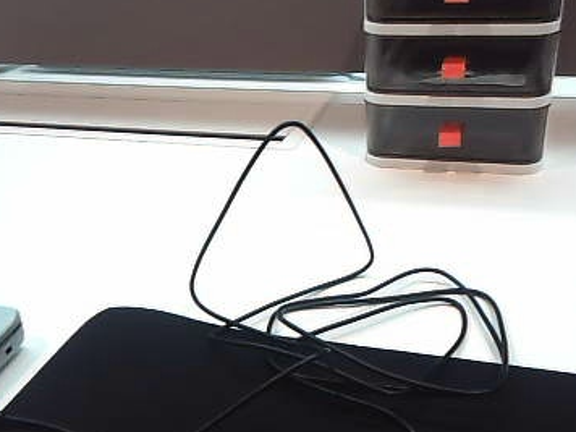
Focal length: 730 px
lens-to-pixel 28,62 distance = 83.1 cm.
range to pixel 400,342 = 36.7 cm.
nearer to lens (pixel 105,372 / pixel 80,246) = Pixel 105,372.
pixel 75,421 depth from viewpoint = 32.3 cm.
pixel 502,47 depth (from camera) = 50.4 cm.
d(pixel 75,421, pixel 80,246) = 18.1 cm.
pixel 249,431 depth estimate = 31.0 cm.
